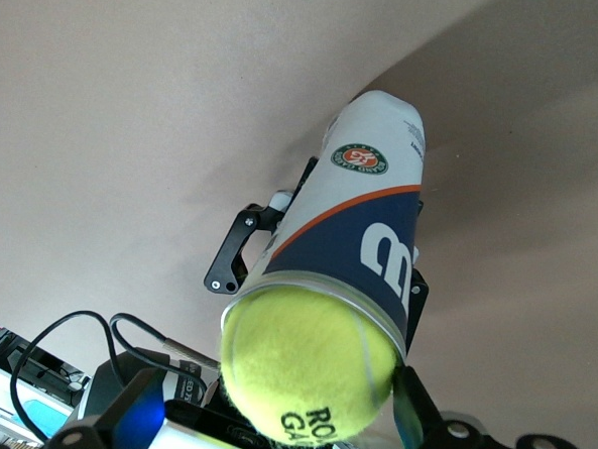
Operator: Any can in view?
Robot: Yes.
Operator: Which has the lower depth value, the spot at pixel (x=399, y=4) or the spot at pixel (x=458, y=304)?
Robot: The spot at pixel (x=399, y=4).
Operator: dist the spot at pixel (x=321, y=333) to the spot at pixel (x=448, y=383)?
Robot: ~47.0cm.
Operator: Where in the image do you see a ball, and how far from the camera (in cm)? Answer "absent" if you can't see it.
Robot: (x=308, y=367), 13.0cm
